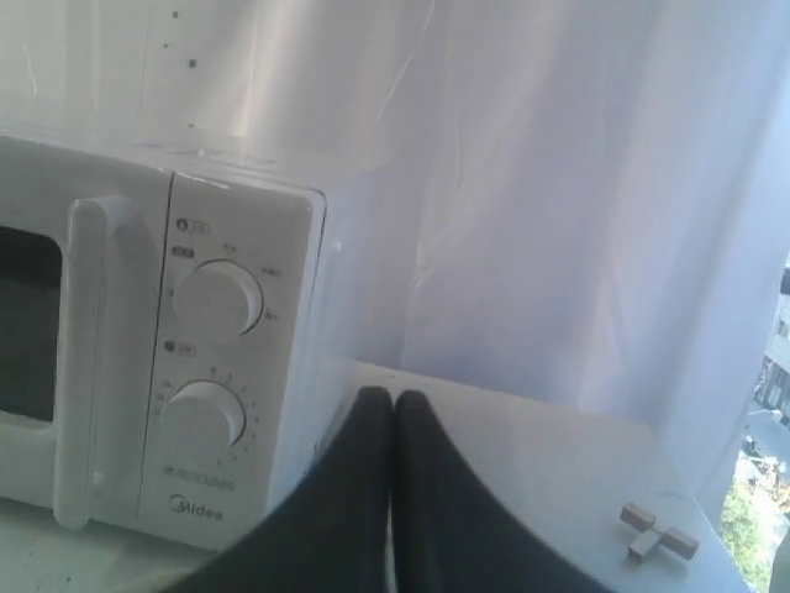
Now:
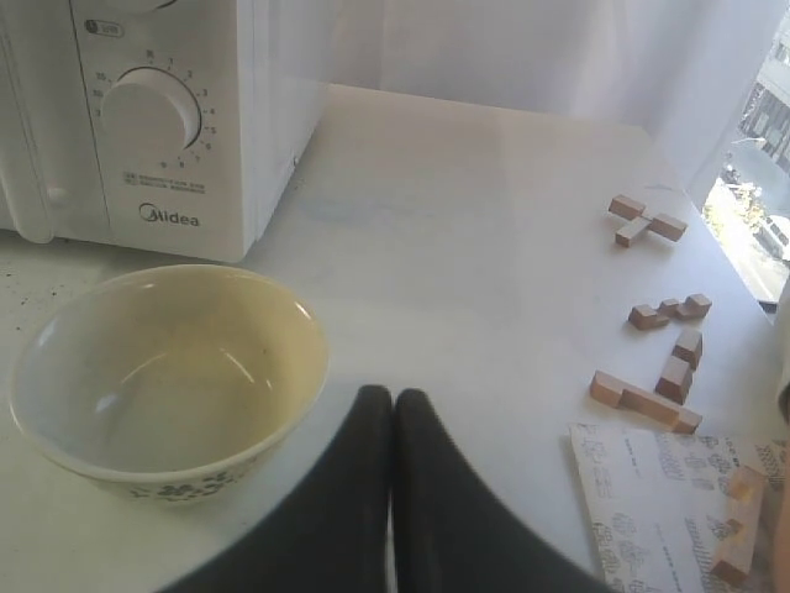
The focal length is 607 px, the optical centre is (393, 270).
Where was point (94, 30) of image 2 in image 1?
[171, 349]
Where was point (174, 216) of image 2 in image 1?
[200, 509]
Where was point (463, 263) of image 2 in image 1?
hidden
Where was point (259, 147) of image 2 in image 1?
[290, 444]
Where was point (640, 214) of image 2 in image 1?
[651, 526]
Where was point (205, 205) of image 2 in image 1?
[232, 500]
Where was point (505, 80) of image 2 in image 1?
[516, 367]
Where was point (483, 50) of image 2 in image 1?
[495, 339]
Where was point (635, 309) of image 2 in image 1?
out of view
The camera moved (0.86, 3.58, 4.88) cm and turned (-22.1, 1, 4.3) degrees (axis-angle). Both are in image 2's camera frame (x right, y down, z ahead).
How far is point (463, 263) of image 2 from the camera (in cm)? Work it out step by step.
Same point in image 1: hidden, so can't triangulate
Estimated depth ≈ 44.5 cm
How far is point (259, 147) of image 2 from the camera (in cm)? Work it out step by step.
Same point in image 1: (290, 444)
Lens distortion: small
Corrected for the turn = (290, 444) rotated by (22.1, -1, -4.3) degrees = (287, 213)
Parallax in y = 213 - 147 = 66 px
Pixels from centre = 213 - 270 = -57 px
Depth = (focal length × move down - pixels from centre × move ahead) / parallax = (607 × 3.58 - (-57) × 4.88) / 66 = (2173.06 - (-278.16)) / 66 = 2451.22 / 66 = 37.1 cm
